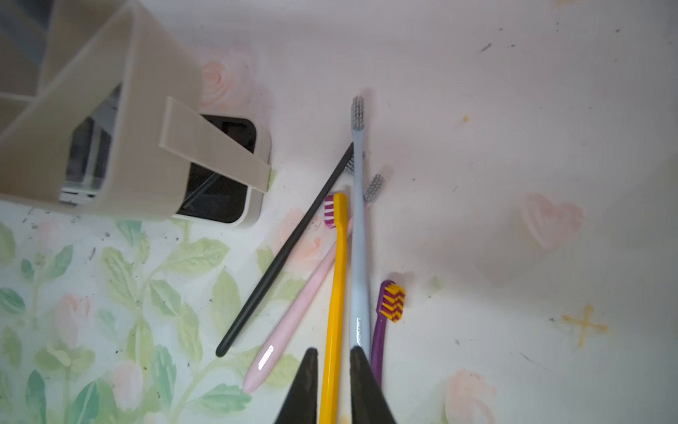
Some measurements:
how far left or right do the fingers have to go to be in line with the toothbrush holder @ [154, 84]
3 inches to the left, roughly.
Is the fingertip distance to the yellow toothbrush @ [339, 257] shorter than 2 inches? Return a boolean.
false
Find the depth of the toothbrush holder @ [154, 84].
Around 4 inches.
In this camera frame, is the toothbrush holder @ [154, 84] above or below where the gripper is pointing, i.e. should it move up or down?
Up.
